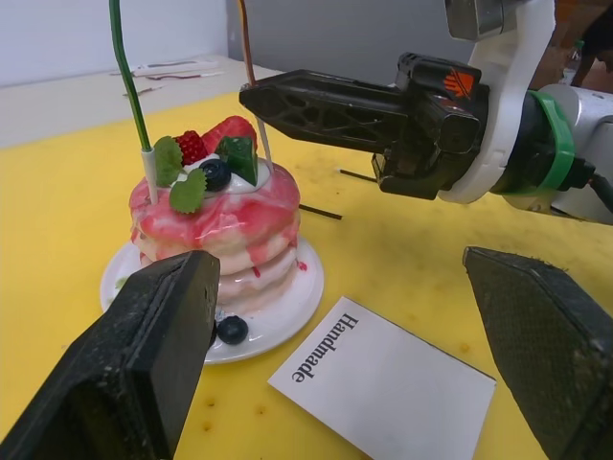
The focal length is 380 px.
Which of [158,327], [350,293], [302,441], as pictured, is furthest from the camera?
[350,293]

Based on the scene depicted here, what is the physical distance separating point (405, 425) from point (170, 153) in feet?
0.511

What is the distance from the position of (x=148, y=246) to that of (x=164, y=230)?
0.017 m

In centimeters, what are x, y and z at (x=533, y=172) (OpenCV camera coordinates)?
(9.9, -2.4, 16.5)

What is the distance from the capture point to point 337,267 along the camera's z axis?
0.249m

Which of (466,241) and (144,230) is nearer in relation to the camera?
(144,230)

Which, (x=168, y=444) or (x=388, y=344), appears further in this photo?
(x=388, y=344)

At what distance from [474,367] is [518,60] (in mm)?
142

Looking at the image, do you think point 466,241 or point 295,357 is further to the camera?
point 466,241

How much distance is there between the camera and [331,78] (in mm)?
168

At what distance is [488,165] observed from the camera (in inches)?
6.37

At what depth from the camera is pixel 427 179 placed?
17.6cm

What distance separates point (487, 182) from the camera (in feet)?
0.550

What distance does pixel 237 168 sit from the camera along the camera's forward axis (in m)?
0.175

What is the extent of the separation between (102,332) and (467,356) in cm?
18.7

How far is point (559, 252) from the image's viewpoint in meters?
0.290

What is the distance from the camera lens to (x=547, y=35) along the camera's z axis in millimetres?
141

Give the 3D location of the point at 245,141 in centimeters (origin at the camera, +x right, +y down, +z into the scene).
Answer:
(-2.8, -3.9, 17.4)

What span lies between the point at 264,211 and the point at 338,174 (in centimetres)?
20.3

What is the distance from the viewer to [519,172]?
0.171 metres

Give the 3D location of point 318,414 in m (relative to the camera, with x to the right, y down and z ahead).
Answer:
(0.005, 0.079, 0.159)

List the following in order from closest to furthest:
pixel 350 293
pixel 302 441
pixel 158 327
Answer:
pixel 158 327, pixel 302 441, pixel 350 293

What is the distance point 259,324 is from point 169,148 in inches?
3.68
